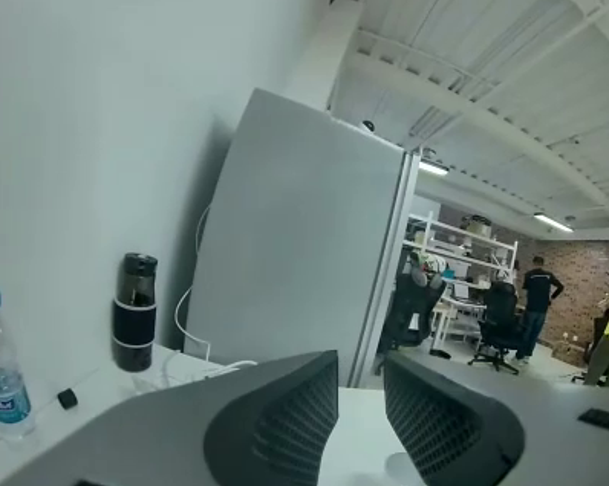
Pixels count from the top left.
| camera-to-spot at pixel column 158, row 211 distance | 21.5 inches |
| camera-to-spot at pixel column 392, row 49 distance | 62.5 inches |
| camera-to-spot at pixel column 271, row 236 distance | 24.7 inches |
